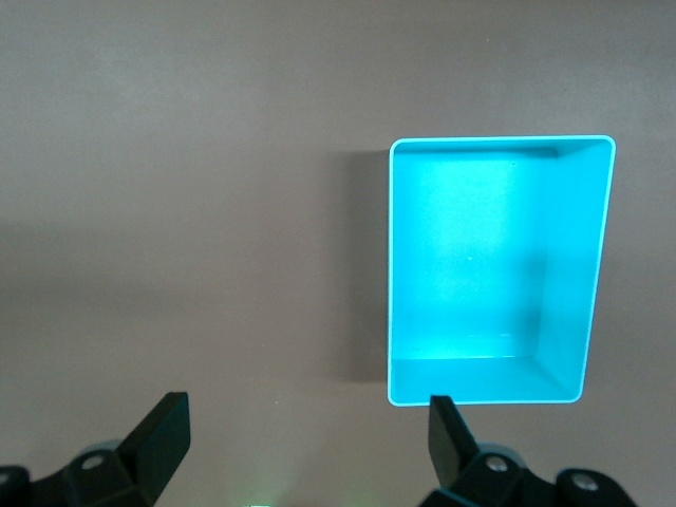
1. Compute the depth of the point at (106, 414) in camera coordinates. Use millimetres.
Close to 624 mm.
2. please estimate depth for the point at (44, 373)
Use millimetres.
608 mm from the camera.
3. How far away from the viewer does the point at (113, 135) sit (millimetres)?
About 530 mm from the camera.
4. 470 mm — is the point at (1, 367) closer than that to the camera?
No.
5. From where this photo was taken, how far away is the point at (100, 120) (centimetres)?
Maybe 52.6 cm.
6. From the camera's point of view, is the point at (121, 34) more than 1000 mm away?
No.
